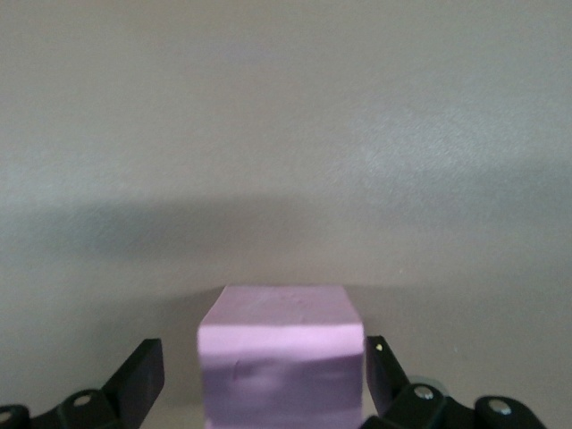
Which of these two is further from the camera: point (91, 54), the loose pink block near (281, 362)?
Point (91, 54)
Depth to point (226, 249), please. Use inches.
7.3 inches
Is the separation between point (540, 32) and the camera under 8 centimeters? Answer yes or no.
No
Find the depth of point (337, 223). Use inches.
7.3 inches
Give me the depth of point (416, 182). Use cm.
18.4 centimeters
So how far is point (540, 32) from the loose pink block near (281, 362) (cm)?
20.8 centimeters
